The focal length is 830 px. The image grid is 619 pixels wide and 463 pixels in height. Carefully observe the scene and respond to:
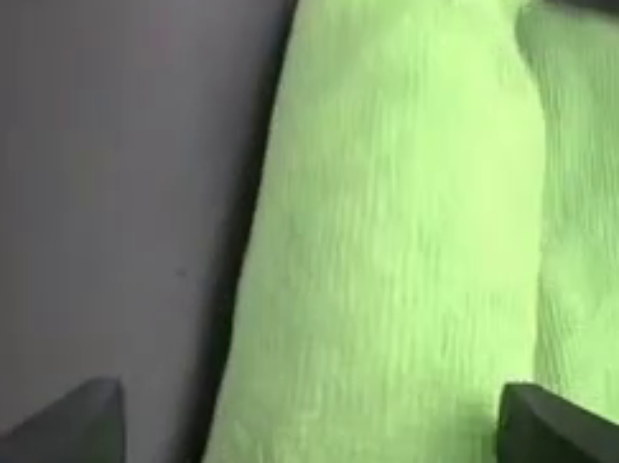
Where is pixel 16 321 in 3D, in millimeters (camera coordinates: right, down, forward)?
(-55, 17, 151)

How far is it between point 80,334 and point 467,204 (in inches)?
2.96

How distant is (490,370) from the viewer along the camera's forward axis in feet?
0.433

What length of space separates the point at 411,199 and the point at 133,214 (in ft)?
0.195

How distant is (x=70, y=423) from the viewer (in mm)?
86

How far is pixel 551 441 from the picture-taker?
9.0 cm

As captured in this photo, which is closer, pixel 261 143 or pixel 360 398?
pixel 360 398

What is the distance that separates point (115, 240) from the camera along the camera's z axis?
16.5 centimetres

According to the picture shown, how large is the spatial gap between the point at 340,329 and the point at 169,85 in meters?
0.081

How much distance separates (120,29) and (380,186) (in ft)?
0.266

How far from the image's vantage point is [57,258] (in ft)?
0.523

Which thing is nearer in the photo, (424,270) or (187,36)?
(424,270)

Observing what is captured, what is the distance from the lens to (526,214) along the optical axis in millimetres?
152

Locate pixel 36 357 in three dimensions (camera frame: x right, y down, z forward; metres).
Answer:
(-0.051, 0.023, 0.150)

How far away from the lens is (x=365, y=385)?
127 millimetres

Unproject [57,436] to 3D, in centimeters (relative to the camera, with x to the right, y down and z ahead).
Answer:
(-2.6, 2.1, 8.2)

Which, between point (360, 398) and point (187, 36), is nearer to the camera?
point (360, 398)

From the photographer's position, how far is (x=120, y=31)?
0.617 feet

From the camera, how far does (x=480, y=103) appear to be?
156 millimetres

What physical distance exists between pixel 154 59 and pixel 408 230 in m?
0.081

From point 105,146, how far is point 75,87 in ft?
0.052
